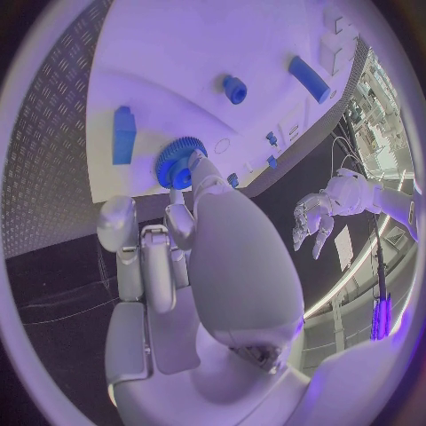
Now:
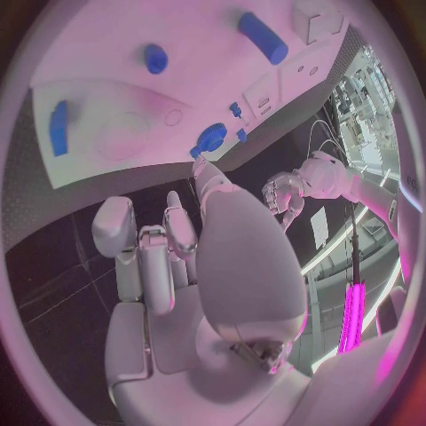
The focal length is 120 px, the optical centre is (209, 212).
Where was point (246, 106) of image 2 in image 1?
[279, 134]
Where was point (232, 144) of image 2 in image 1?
[261, 170]
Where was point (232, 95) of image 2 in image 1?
[270, 125]
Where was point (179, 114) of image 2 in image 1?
[227, 143]
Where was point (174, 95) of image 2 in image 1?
[231, 124]
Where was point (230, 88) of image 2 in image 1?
[270, 119]
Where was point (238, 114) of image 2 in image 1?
[274, 143]
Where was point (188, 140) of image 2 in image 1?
[228, 167]
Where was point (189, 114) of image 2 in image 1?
[235, 142]
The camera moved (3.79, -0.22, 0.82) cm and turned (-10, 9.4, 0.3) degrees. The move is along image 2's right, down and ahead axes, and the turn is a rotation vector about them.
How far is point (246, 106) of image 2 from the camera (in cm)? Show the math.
Same point in image 1: (279, 134)
Lens distortion: too large to triangulate
Estimated depth ≈ 18.1 cm
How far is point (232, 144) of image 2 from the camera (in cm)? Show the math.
Same point in image 1: (261, 170)
Lens distortion: too large to triangulate
Estimated depth ≈ 32.5 cm
